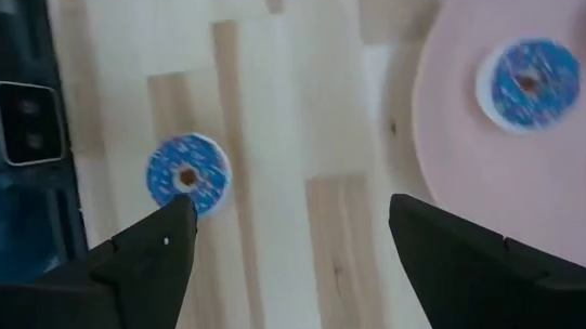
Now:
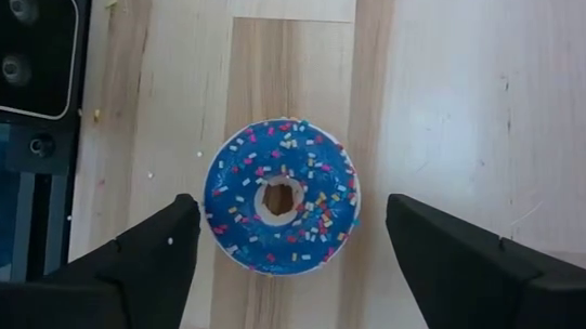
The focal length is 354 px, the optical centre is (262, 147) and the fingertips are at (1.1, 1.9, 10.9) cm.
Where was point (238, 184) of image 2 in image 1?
[162, 175]
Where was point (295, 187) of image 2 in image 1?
[198, 168]
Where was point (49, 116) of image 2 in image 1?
[56, 158]
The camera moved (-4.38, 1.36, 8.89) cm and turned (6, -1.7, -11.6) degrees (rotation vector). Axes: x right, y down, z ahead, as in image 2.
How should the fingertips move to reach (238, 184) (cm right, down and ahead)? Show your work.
Match in image 1: (162, 175)
Lens distortion: small
Corrected for the turn = (162, 175) rotated by (-6, 1.7, 11.6) degrees = (165, 192)
Parallax in x = 165 − 238 = -73 px
Pixels from centre = 165 − 262 = -97 px
Depth = (focal length × move right − pixels from centre × move ahead) / parallax = (354 × (-4.38) − (-97) × 8.89) / (-73) = (-1550.52 − (-862.33)) / (-73) = -688.19 / (-73) = 9.4 cm
Right of the camera = (x − centre x) × depth / focal length = (238 − 262) × 9.4 / 354 = -0.6 cm
Down from the camera = (y − centre y) × depth / focal length = (184 − 147) × 9.4 / 354 = 1.0 cm
Offset = (right, down, depth) − fingertips = (-0.6, 1.0, 9.4) − (1.1, 1.9, 10.9) = (-1.7, -0.9, -1.5) cm
Would closing now pinch that exact spot? maybe
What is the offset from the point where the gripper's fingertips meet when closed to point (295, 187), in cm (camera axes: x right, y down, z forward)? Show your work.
Match in image 1: (198, 168)
Lens distortion: small
Corrected for the turn = (198, 168) rotated by (-6, 1.7, 11.6) degrees = (201, 193)
Parallax in x = 201 − 295 = -94 px
Pixels from centre = 201 − 262 = -61 px
Depth = (focal length × move right − pixels from centre × move ahead) / parallax = (354 × (-4.38) − (-61) × 8.89) / (-94) = (-1550.52 − (-542.29)) / (-94) = -1008.23 / (-94) = 10.7 cm
Right of the camera = (x − centre x) × depth / focal length = (295 − 262) × 10.7 / 354 = 1.0 cm
Down from the camera = (y − centre y) × depth / focal length = (187 − 147) × 10.7 / 354 = 1.2 cm
Offset = (right, down, depth) − fingertips = (1.0, 1.2, 10.7) − (1.1, 1.9, 10.9) = (-0.1, -0.7, -0.2) cm
Would closing now pinch that exact spot? yes
